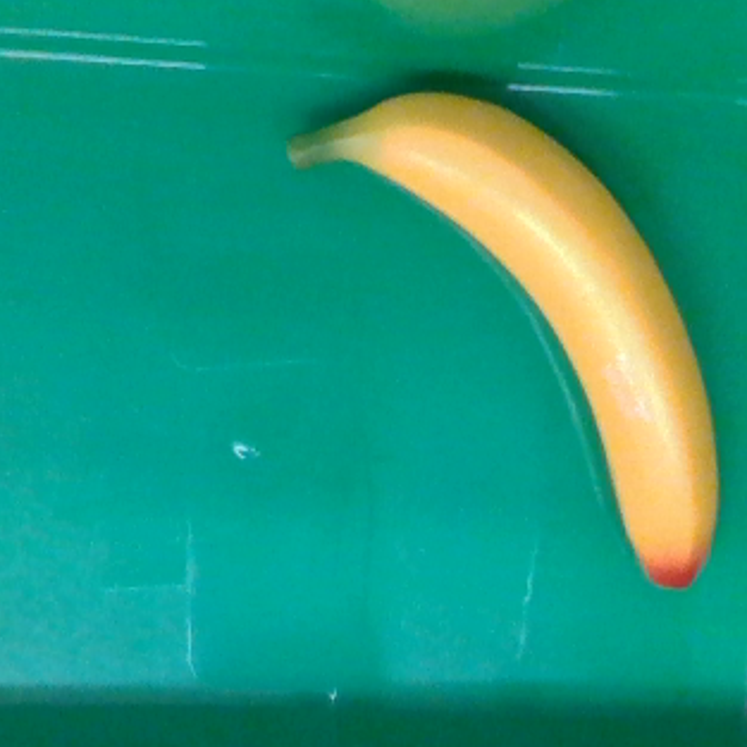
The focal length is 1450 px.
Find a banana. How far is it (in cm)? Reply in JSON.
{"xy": [461, 153], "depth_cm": 41.6}
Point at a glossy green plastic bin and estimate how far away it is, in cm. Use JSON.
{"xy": [110, 564], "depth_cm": 46.2}
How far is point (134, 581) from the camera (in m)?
0.46
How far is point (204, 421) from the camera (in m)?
0.46
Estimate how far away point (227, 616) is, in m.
0.47
